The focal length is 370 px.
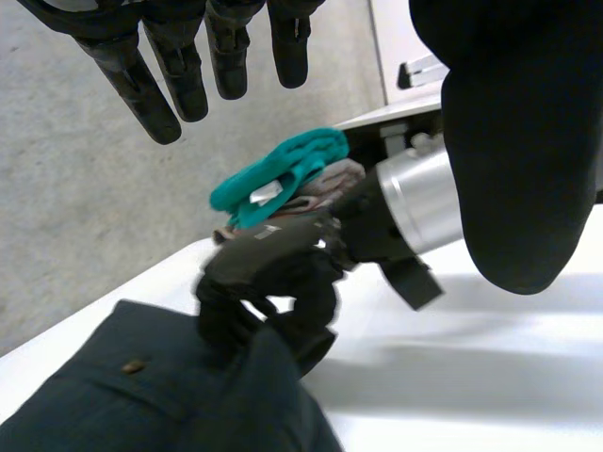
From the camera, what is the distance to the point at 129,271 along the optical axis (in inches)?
29.72

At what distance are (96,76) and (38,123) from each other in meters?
0.157

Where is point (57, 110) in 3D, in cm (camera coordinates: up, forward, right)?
(20.9, 64.4, -43.0)

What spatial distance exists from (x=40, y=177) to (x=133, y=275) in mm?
251

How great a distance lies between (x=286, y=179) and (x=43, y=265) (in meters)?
0.438

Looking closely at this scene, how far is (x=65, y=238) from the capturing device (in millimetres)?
647

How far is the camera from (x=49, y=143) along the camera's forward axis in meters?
0.630

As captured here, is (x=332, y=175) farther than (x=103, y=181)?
No

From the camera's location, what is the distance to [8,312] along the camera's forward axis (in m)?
0.566

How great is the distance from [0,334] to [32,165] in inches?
10.67

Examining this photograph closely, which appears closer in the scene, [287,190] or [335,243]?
[335,243]

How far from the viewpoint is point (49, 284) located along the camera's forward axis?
62.0 centimetres

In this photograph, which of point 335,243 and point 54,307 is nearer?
point 335,243

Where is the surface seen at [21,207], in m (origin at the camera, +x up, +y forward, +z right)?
(0.035, 0.590, -0.452)

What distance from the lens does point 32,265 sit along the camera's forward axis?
23.58 inches

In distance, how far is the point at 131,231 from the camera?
764mm

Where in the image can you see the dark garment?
(133, 396)

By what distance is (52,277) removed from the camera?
2.050ft
